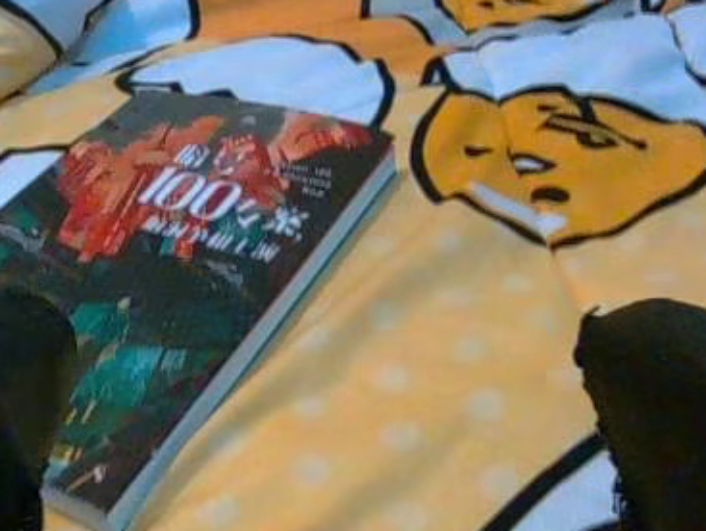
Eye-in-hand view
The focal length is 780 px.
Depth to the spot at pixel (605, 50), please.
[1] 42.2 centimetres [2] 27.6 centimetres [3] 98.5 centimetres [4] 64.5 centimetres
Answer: [1]
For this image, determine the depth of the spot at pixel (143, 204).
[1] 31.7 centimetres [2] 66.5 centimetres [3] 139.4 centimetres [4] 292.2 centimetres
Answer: [1]
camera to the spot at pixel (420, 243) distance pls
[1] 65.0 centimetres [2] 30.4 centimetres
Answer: [2]
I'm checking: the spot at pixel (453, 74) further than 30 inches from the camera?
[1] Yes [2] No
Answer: [2]
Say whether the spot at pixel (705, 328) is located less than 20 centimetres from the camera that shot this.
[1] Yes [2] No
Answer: [1]
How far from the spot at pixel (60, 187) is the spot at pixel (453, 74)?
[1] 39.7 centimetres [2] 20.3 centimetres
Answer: [2]
